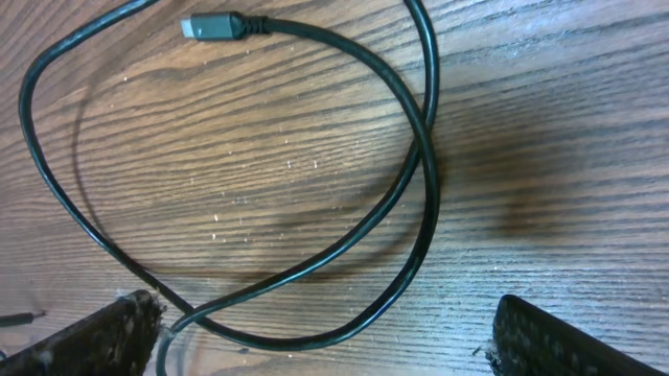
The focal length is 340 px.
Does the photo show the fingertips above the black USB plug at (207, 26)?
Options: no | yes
no
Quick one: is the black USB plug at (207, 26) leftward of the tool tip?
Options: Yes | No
Yes
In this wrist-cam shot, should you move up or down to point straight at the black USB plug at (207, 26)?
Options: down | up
up
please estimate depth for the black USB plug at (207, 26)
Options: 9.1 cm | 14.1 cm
14.1 cm
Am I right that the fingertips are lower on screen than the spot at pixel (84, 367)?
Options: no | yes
no
